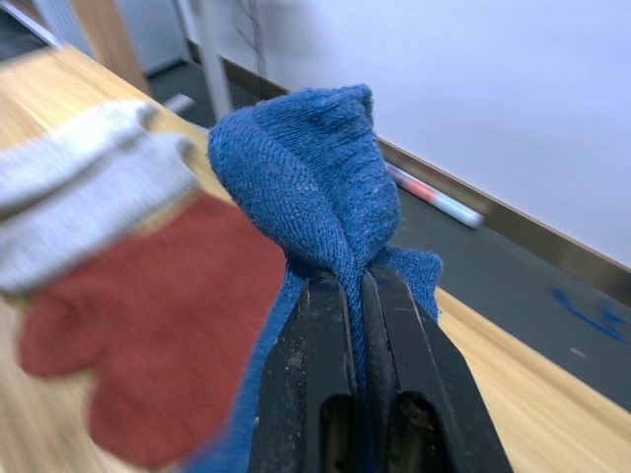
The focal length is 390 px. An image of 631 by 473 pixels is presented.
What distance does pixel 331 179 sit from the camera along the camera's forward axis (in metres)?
0.112

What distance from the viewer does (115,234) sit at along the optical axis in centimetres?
27.1

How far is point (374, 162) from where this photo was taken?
0.380 feet

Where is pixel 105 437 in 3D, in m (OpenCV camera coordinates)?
(-0.103, 0.099, 0.186)

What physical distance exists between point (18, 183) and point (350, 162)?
0.298 metres

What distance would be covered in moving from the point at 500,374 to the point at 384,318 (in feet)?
0.579

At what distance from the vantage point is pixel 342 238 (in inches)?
3.95

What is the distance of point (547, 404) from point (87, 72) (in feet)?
1.839

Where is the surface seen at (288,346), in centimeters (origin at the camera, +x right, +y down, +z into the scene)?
(-0.5, 2.0, 7.0)

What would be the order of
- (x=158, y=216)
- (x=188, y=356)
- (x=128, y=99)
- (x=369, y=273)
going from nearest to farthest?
(x=369, y=273)
(x=188, y=356)
(x=158, y=216)
(x=128, y=99)

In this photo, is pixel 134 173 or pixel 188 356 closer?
pixel 188 356

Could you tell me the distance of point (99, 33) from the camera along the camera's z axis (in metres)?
0.427

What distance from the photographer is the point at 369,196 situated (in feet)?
0.363

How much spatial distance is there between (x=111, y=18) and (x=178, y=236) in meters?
0.317

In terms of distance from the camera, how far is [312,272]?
0.101 metres

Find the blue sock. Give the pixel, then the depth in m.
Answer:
(306, 186), 0.103 m

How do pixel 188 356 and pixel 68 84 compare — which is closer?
pixel 188 356

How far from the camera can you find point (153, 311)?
0.749 ft
